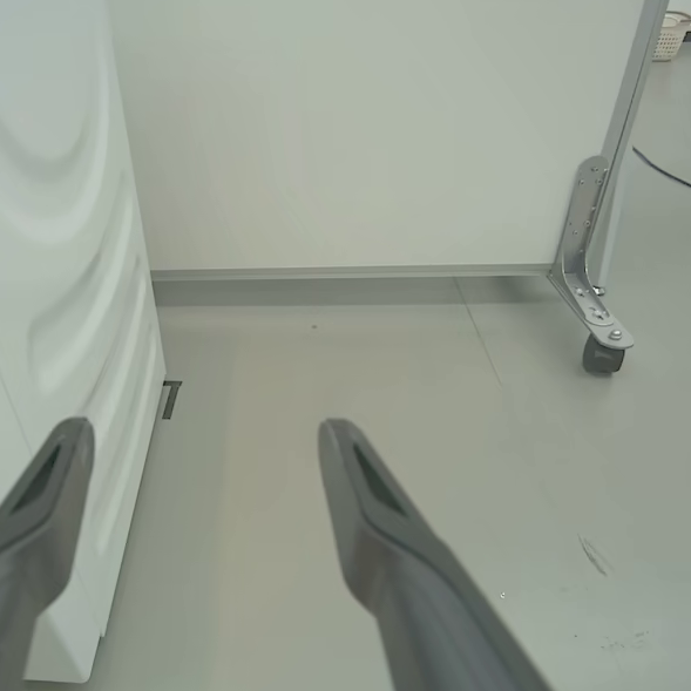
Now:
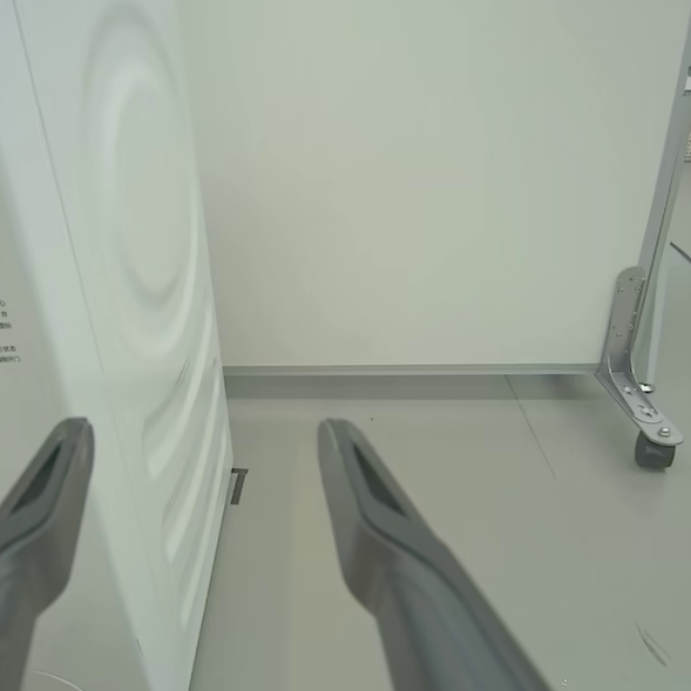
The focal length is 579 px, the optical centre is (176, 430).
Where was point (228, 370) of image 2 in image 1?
[157, 273]
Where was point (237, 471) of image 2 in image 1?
[170, 383]
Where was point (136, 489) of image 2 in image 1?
[20, 405]
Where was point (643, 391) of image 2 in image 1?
[595, 293]
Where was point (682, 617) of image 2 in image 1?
[621, 529]
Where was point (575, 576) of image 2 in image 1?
[516, 488]
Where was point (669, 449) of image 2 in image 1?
[618, 353]
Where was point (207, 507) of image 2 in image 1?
[130, 425]
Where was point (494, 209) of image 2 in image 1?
[452, 85]
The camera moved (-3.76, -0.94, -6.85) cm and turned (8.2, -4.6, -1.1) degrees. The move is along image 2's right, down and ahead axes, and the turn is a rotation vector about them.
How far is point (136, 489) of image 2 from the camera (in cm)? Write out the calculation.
In image 1: (20, 405)
Lens distortion: small
Corrected for the turn = (20, 405) rotated by (-8.2, 4.6, 1.1) degrees = (68, 485)
Parallax in x = 68 - 136 = -68 px
Pixels from centre = 68 - 176 = -108 px
Depth = (focal length * move right - pixels from centre * move ahead) / parallax = (579 * (-3.76) - (-108) * (-6.85)) / (-68) = (-2177.04 - 739.8) / (-68) = -2916.84 / (-68) = 42.9 cm
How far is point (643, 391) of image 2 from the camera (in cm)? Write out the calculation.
In image 1: (595, 293)
Lens distortion: too large to triangulate
Estimated depth: about 85.2 cm
